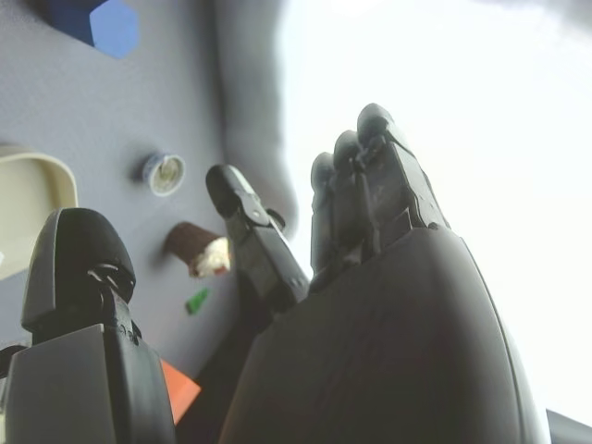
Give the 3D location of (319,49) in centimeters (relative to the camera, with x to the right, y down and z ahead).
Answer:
(0.2, -15.3, 24.9)

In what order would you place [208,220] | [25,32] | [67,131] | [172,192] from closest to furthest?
[25,32], [67,131], [172,192], [208,220]

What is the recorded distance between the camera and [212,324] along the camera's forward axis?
2.199ft

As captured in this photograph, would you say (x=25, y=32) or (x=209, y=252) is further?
(x=209, y=252)

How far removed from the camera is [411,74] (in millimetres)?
234

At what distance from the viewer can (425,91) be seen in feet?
0.791

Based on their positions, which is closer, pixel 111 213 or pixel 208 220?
pixel 111 213

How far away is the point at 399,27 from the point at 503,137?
0.124m

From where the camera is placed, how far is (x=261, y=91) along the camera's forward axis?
0.305 metres

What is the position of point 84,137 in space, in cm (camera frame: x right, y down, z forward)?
(-16.9, -7.2, 22.0)

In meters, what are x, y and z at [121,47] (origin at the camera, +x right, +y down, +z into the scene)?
(-0.114, -0.110, 0.175)

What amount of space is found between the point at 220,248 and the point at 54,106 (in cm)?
21.9

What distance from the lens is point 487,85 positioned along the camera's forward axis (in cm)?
22.7

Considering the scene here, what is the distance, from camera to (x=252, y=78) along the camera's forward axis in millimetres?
299

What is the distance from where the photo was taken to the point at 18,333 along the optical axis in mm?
235

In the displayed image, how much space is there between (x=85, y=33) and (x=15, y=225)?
13.7cm

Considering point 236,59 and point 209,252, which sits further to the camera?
point 209,252

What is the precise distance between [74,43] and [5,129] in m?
0.067

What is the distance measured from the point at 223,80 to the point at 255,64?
0.051 m

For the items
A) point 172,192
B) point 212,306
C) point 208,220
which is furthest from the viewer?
point 212,306

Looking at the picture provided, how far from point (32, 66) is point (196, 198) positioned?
0.219 meters

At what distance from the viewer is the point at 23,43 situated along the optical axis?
0.528 ft

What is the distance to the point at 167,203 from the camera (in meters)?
0.341
